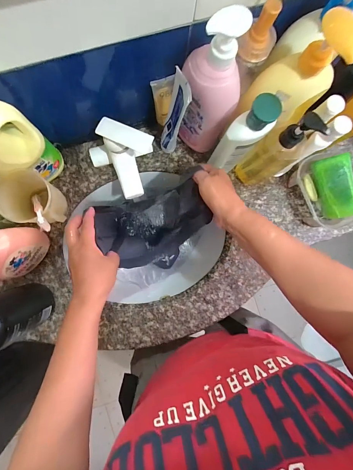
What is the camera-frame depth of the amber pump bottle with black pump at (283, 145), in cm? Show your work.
Edge pixels: (243, 183), (317, 114)
Physical size parallel to the image plane ≈ 18.1 cm
Size in the image = sqrt((317 - 243)^2 + (183 - 114)^2) = 101 px
Focal length ≈ 250 px
Distance = focal length * physical size / size in the image = 250 * 18.1 / 101 = 44.8 cm
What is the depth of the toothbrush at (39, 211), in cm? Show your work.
Edge pixels: (32, 197), (47, 232)
Physical size parallel to the image plane ≈ 6.6 cm
Size in the image = sqrt((47 - 32)^2 + (232 - 197)^2) = 38 px
Distance = focal length * physical size / size in the image = 250 * 6.6 / 38 = 43.4 cm
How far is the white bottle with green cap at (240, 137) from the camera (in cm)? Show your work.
Edge pixels: (278, 98), (212, 166)
Physical size parallel to the image plane ≈ 16.6 cm
Size in the image = sqrt((278 - 212)^2 + (166 - 98)^2) = 95 px
Distance = focal length * physical size / size in the image = 250 * 16.6 / 95 = 43.7 cm
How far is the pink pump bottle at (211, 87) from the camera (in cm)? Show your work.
Edge pixels: (225, 7), (200, 153)
Physical size parallel to the image plane ≈ 24.6 cm
Size in the image = sqrt((225 - 200)^2 + (153 - 7)^2) = 148 px
Distance = focal length * physical size / size in the image = 250 * 24.6 / 148 = 41.6 cm
